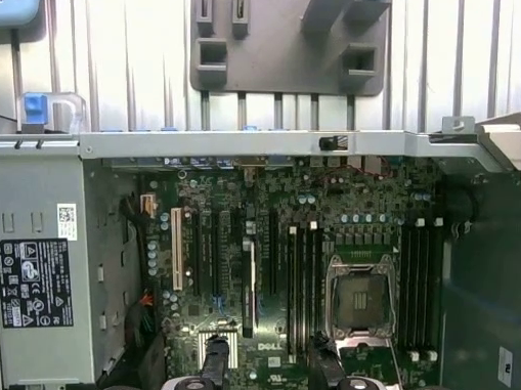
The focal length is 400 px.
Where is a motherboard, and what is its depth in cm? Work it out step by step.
Pixel: (265, 255)
Edge pixels: (147, 293), (438, 287)
Apparent size = √((438 - 147)² + (293 - 287)²) = 291 px
Physical size ≈ 31.5 cm
Depth = focal length · physical size / apparent size = 400 · 31.5 / 291 = 43.3 cm
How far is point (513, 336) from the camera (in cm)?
32.3
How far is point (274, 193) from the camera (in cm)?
43.0
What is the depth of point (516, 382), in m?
0.319
